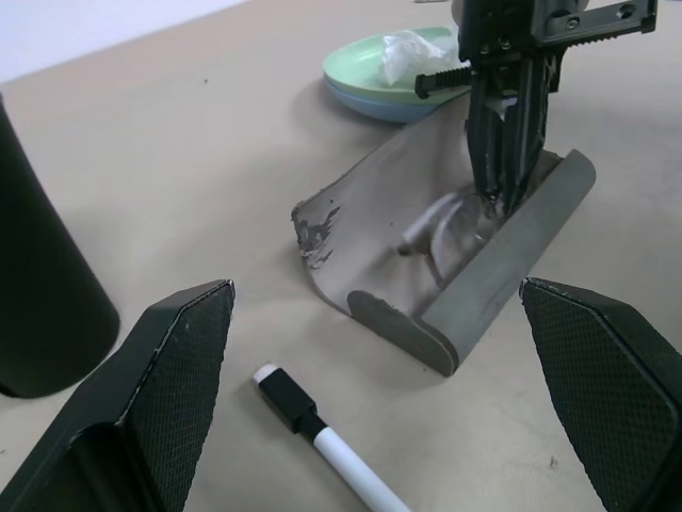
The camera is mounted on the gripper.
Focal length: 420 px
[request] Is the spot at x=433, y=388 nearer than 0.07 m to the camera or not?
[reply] No
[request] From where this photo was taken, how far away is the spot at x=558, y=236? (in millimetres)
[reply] 214 mm
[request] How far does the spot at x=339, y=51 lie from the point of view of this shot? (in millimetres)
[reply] 363 mm
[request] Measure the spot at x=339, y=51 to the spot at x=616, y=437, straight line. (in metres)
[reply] 0.365 m
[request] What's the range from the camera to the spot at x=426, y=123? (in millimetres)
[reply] 234 mm
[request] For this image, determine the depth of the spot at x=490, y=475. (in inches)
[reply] 5.4 in
